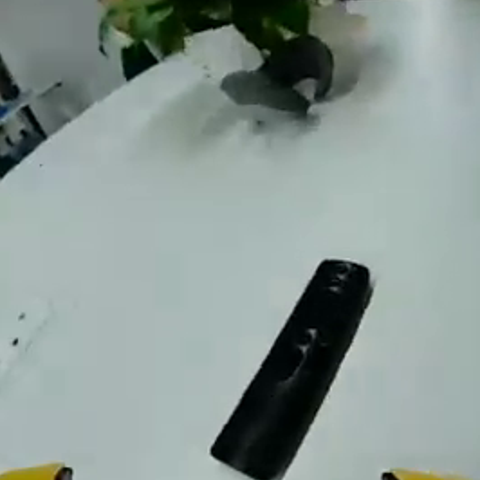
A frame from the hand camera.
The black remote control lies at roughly 18.6 centimeters from the camera.
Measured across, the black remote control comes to 4.0 centimeters.
